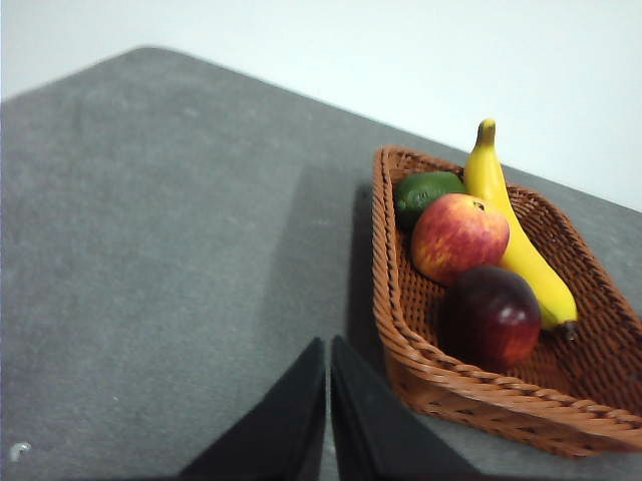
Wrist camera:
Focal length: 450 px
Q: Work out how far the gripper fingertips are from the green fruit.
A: 289 millimetres
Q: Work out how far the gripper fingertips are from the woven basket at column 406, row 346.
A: 105 millimetres
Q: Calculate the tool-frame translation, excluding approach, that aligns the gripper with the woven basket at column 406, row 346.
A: 37 millimetres to the right, then 54 millimetres down
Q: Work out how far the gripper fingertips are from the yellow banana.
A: 304 millimetres
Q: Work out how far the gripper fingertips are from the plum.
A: 179 millimetres
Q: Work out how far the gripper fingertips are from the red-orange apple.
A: 231 millimetres
